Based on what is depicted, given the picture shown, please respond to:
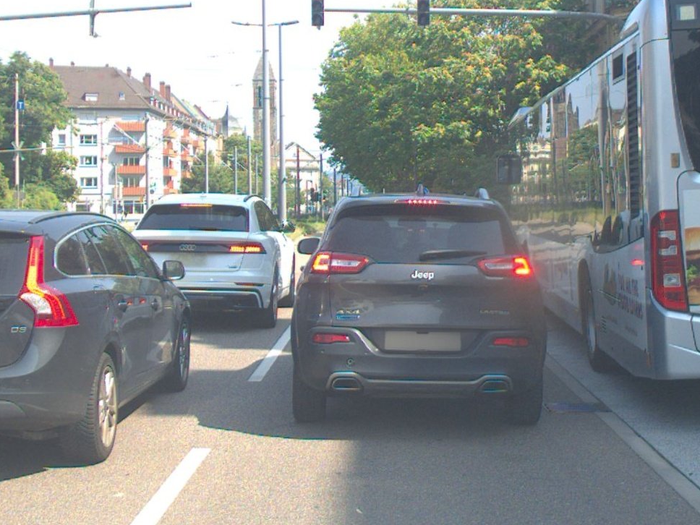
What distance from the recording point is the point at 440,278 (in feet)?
25.6

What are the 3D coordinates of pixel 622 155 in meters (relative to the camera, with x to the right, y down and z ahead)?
(2.20, -0.82, 9.31)

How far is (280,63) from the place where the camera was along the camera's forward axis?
185 ft

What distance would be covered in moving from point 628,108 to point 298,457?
127 inches

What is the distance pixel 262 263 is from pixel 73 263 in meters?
7.67

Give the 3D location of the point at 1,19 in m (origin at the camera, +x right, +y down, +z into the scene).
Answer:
(-7.42, -4.93, 25.07)

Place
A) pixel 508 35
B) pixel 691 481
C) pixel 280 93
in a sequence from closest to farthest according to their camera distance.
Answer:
pixel 691 481
pixel 280 93
pixel 508 35

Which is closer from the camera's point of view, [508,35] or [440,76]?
[440,76]

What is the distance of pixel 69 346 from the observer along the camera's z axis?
6676mm

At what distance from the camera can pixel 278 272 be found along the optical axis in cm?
1528

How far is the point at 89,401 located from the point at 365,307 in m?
1.96

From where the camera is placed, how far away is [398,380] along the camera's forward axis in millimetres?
7846

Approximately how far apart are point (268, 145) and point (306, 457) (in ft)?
130

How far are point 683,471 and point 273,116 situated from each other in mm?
50089

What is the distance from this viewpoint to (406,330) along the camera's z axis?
7958 millimetres

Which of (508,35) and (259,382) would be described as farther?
(508,35)

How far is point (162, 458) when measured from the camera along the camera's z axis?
7303 millimetres

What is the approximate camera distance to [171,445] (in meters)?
7.66

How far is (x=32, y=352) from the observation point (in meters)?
6.49

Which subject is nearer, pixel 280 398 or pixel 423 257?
pixel 423 257

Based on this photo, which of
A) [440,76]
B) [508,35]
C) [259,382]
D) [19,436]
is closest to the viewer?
[19,436]

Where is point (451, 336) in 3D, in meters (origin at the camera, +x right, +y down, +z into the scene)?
(0.69, 0.48, 7.89)

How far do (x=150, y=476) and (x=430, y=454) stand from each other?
181 cm
